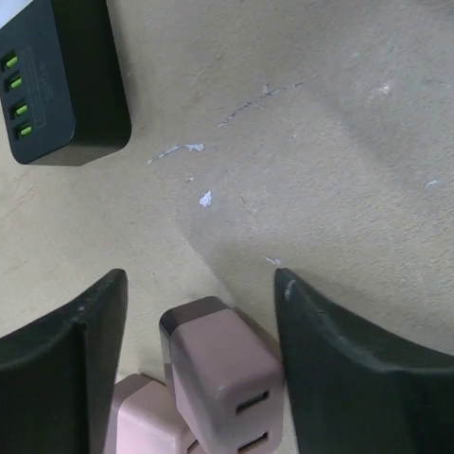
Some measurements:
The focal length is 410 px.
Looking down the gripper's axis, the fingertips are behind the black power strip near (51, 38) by 0.082 metres.
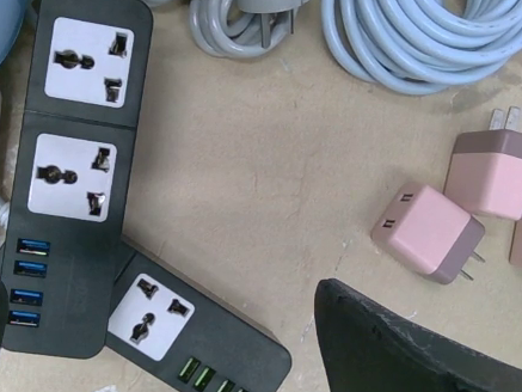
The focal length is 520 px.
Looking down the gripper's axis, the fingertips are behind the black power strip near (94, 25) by 0.122 metres.
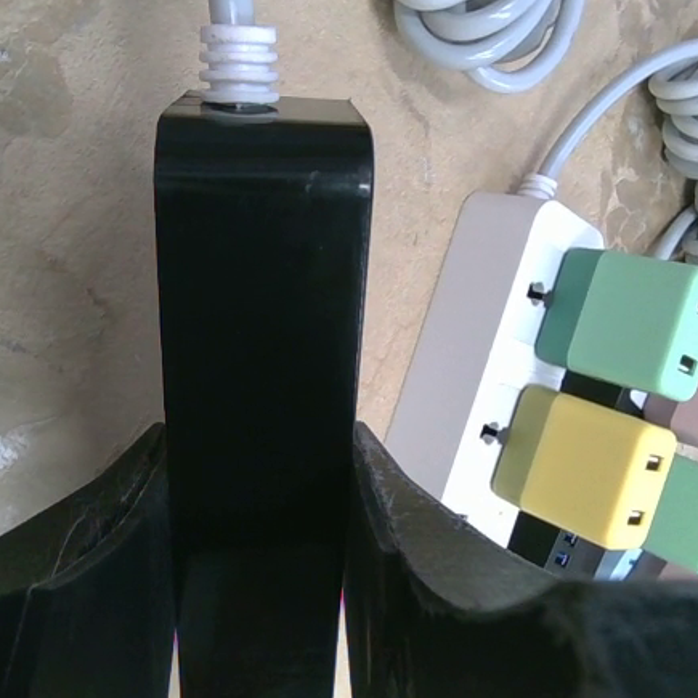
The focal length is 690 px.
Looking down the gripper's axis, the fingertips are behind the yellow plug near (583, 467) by 0.029 metres.
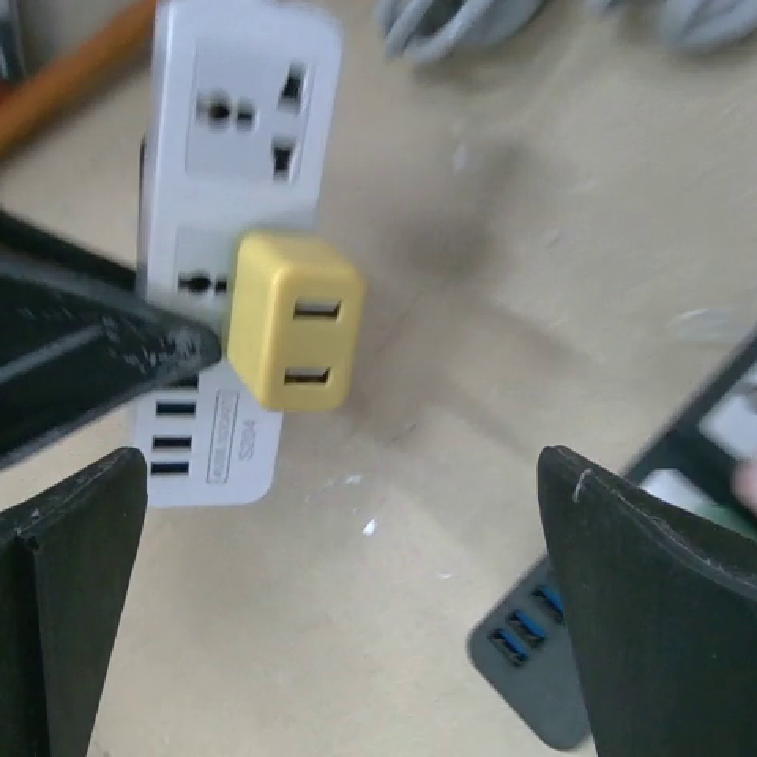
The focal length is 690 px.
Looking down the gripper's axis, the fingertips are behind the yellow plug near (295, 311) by 0.043 metres.
